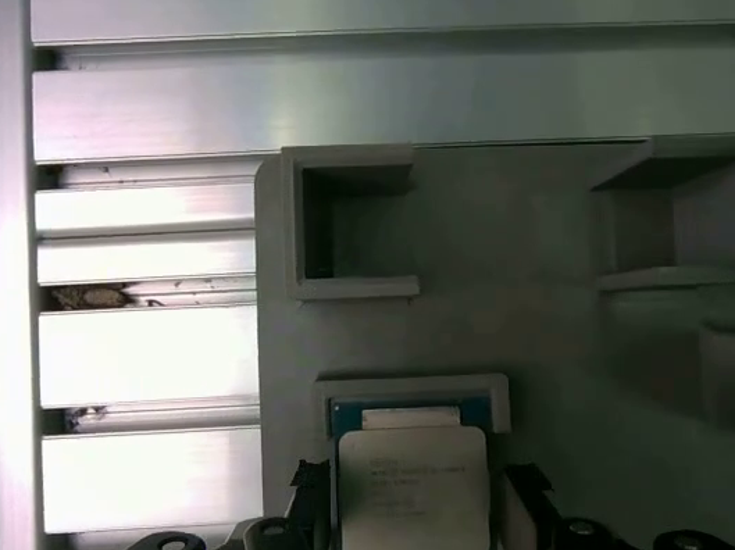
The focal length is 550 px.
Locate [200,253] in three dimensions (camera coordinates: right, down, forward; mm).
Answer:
(-55, -7, 182)

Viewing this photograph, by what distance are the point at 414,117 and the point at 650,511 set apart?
14.8 centimetres

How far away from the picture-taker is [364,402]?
0.16 meters

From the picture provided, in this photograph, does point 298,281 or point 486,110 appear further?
point 486,110

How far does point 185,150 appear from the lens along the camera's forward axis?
18.2cm

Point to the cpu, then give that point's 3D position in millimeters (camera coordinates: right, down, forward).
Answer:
[414, 495], at (14, 63, 157)

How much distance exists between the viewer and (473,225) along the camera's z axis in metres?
0.17

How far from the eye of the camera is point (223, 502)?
177 mm

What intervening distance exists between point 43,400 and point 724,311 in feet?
0.73

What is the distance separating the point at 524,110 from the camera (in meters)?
0.18

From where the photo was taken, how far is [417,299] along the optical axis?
17.4cm

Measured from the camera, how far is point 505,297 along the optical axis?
0.17 meters

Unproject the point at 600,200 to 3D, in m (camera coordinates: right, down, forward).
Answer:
(0.075, -0.024, 0.174)

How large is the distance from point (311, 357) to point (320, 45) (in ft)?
0.34

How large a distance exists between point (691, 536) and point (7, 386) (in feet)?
0.64

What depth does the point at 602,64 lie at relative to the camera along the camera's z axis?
0.597 ft

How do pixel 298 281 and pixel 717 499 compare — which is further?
pixel 717 499

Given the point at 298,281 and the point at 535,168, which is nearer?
the point at 298,281
